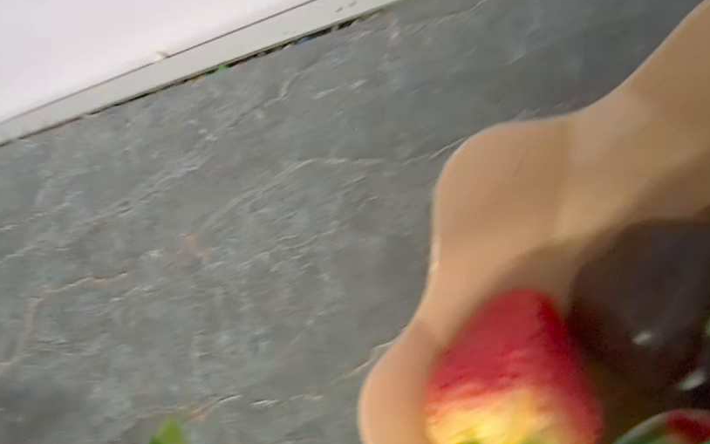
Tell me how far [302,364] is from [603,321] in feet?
0.47

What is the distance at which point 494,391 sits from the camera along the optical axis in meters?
0.20

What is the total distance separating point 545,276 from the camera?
260 mm

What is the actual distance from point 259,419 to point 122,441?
9.5 centimetres

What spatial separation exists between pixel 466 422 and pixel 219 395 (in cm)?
16.6

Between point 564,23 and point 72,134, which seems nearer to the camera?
point 564,23

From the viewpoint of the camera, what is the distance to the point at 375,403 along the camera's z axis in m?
0.23

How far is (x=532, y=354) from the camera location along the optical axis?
0.21m

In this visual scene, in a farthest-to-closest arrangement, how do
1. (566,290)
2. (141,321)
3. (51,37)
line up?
(51,37)
(141,321)
(566,290)

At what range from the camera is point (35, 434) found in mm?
351

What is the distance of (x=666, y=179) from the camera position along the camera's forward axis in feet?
0.84

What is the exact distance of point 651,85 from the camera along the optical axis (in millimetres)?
246

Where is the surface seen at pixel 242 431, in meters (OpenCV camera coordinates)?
(-0.061, 0.107, 0.308)

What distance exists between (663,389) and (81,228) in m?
0.34

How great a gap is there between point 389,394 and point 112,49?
31.8 centimetres

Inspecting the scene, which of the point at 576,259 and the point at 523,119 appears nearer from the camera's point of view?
the point at 576,259

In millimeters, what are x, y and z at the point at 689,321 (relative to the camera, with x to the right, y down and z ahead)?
(97, 31, 211)

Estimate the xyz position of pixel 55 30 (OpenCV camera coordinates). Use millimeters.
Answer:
(-212, -129, 394)

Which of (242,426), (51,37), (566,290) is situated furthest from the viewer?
(51,37)

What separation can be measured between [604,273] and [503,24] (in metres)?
0.15

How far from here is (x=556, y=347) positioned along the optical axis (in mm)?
218

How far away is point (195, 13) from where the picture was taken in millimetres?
389

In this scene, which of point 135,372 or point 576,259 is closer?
point 576,259
